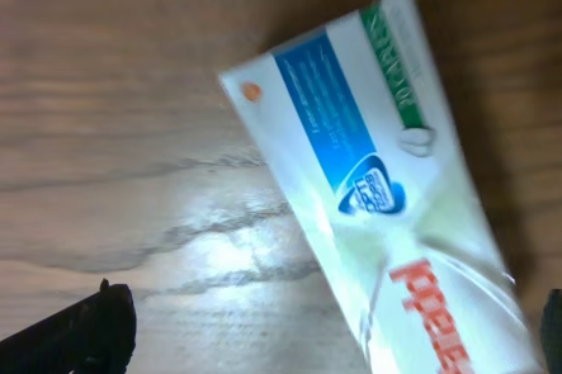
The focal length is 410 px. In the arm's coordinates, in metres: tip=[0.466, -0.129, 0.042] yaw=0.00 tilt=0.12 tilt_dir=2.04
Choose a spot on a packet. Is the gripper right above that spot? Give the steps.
Packet: at (338, 95)
Spot straight below the gripper: (340, 267)
Error right in the picture ≈ 0.000 m
Error up in the picture ≈ 0.048 m
Picture right, in the arm's axes = (cos(yaw), sin(yaw)) = (cos(0.00), sin(0.00)) = (1.000, 0.000)
Picture up, in the arm's axes = (-sin(yaw), cos(yaw)) = (0.000, 1.000)
Move = error right × picture right + error up × picture up = 0.000 × (1.000, 0.000) + 0.048 × (0.000, 1.000) = (0.000, 0.048) m
New position = tip + move = (0.466, -0.129) + (0.000, 0.048) = (0.466, -0.081) m
Length of the move = √(0.000² + 0.048²) = 0.048 m
Lined up (within 0.02 m)? 0.048 ≥ 0.02, so no
